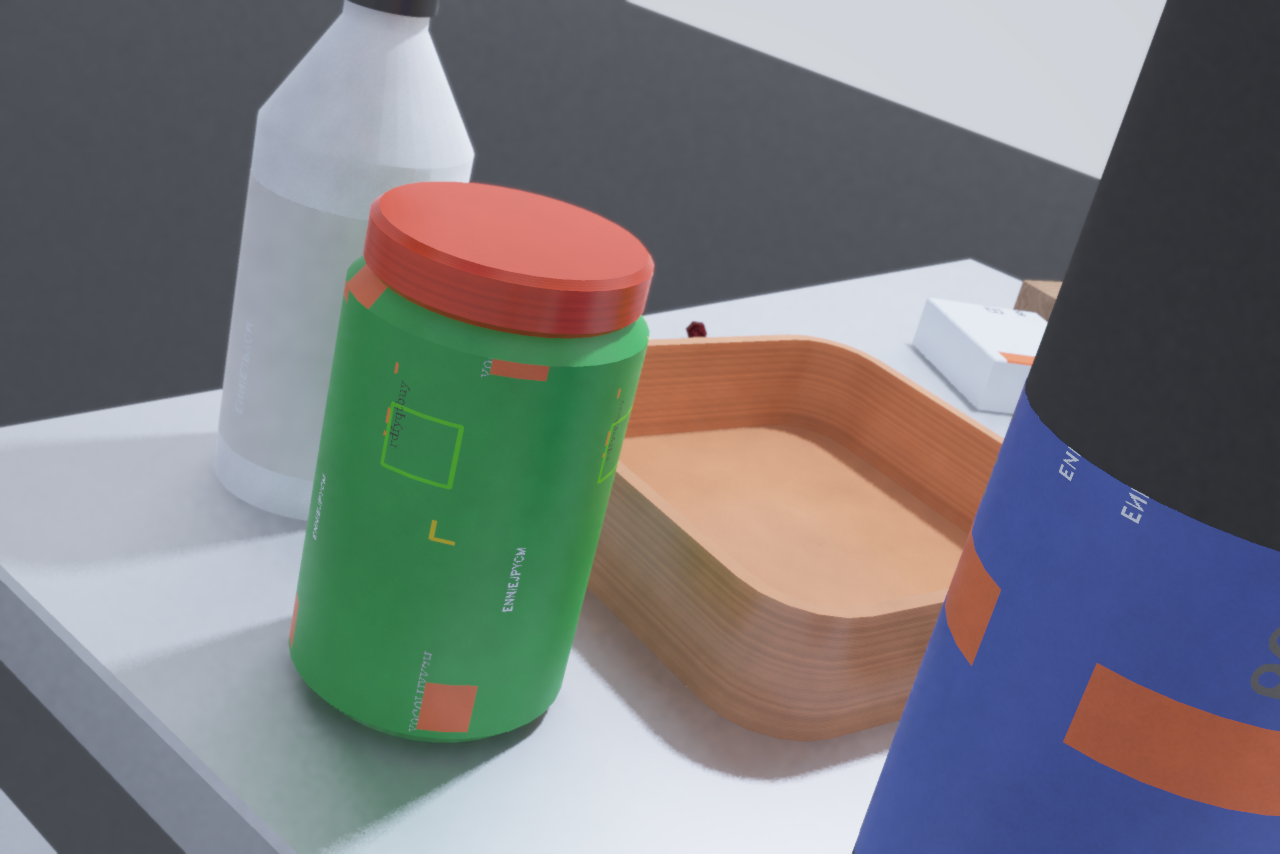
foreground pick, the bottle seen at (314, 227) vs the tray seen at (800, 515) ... The bottle.
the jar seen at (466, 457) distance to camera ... 35.2 cm.
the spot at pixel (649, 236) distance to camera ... 328.7 cm.
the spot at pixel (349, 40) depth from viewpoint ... 43.8 cm.
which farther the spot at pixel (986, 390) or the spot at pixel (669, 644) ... The spot at pixel (986, 390).
